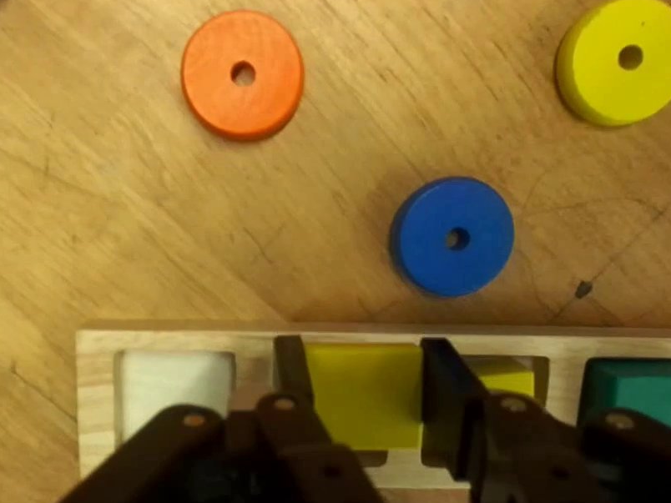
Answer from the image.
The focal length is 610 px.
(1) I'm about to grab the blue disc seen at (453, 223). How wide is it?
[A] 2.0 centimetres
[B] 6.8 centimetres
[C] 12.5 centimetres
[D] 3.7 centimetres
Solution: D
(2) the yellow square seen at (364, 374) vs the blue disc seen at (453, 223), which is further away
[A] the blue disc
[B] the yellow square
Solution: A
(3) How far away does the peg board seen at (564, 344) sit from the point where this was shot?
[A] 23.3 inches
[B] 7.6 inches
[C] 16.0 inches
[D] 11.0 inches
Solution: B
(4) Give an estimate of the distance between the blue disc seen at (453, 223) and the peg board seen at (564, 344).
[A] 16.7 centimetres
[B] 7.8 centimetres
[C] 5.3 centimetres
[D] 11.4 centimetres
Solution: C
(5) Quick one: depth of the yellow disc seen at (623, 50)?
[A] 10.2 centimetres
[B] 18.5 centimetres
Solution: B
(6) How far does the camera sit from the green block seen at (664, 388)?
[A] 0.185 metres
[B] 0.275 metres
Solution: A
